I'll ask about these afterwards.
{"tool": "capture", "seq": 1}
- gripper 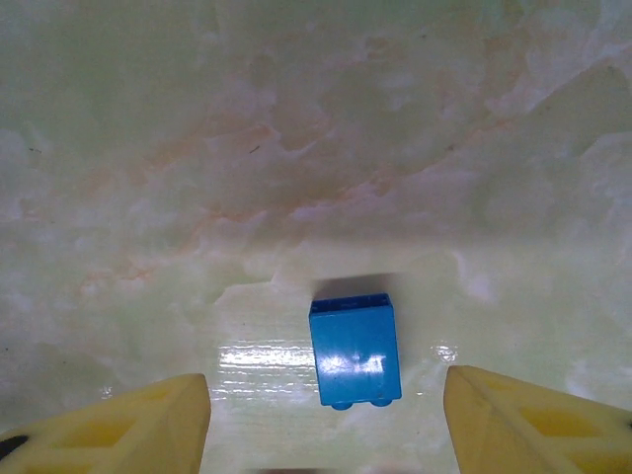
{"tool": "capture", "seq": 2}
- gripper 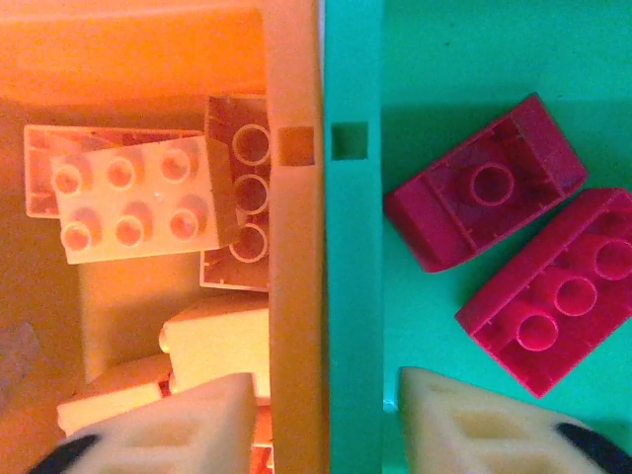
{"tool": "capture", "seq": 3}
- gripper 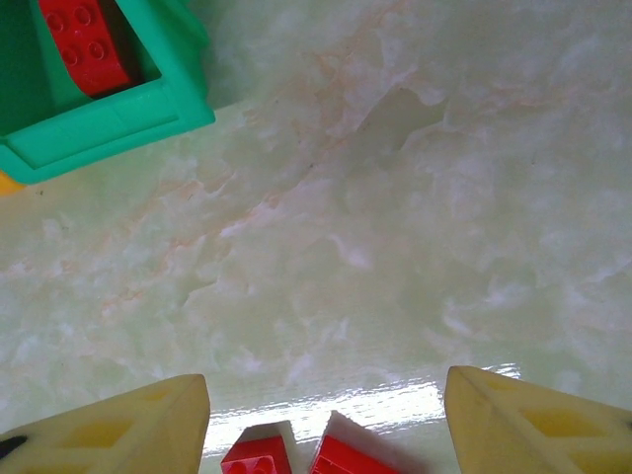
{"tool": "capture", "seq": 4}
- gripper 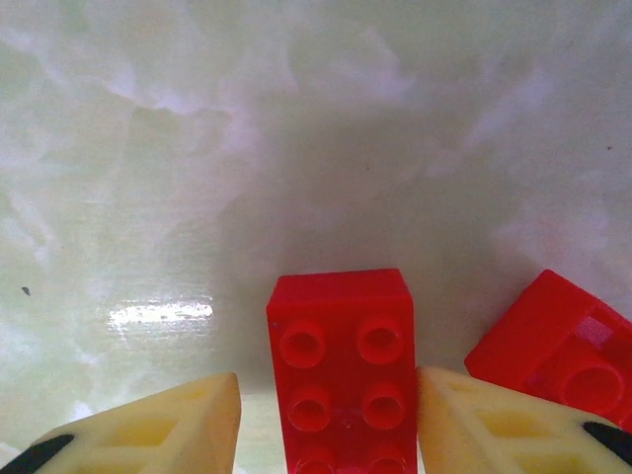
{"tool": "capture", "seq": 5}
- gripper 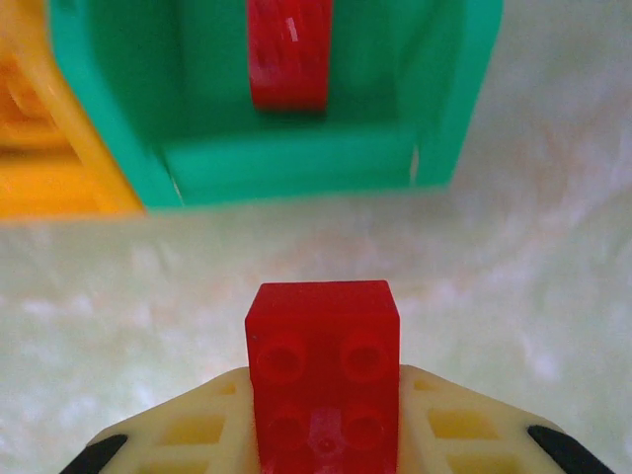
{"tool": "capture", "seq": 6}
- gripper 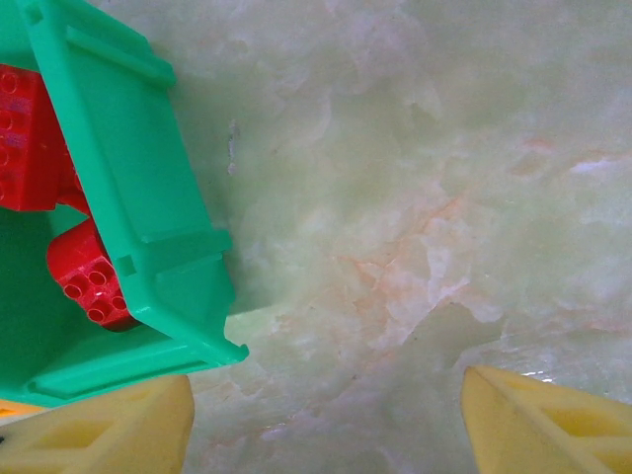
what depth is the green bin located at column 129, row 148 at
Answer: 5.9 inches
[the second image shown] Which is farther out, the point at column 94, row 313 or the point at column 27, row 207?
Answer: the point at column 94, row 313
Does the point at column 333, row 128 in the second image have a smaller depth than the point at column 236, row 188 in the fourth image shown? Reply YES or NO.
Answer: YES
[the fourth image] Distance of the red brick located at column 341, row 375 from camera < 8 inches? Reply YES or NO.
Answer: YES
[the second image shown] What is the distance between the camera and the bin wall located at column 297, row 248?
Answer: 2.8 inches
